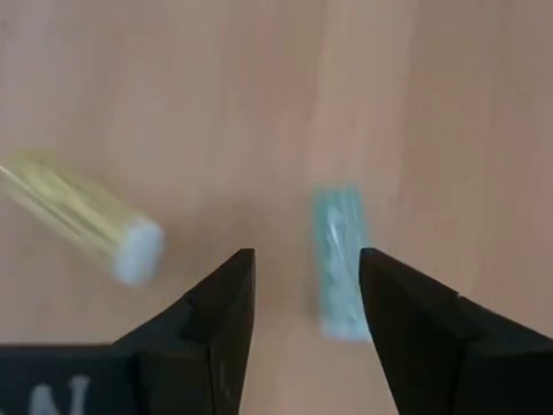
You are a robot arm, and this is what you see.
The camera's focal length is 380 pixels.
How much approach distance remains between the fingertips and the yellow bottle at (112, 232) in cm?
The yellow bottle is 4.8 cm ahead.

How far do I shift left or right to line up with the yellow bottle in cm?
Estimate: 7.9 cm left.

